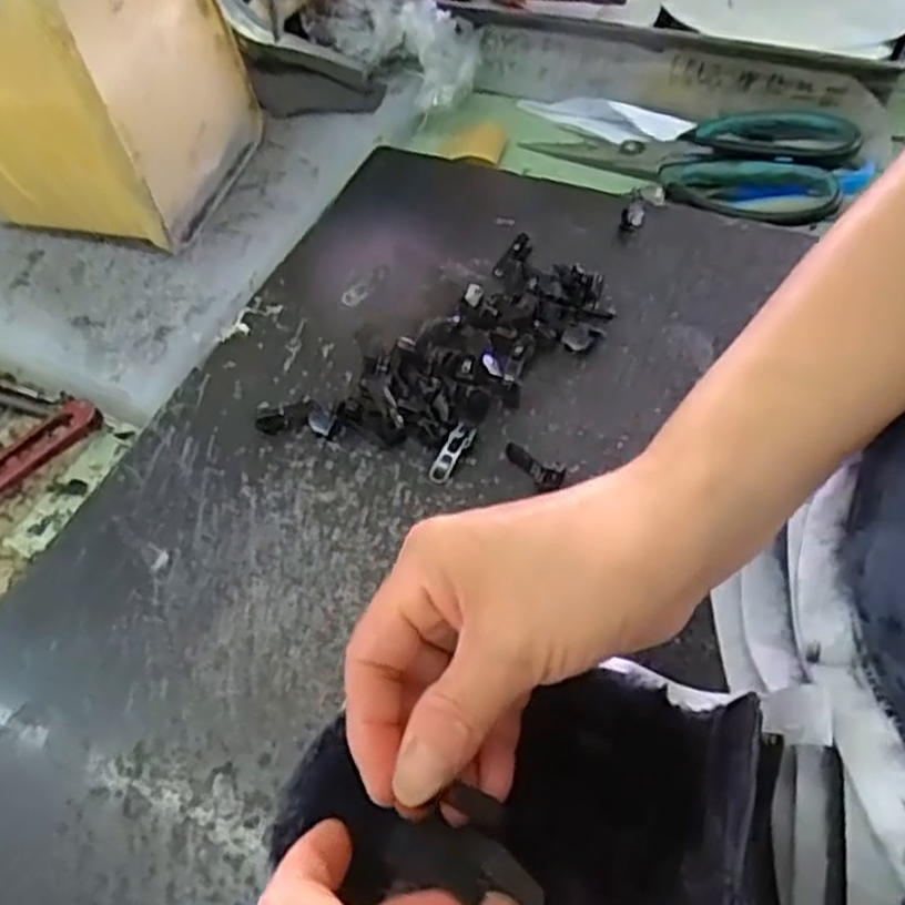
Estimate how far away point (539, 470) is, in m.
0.337
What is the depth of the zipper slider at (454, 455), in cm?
35.0
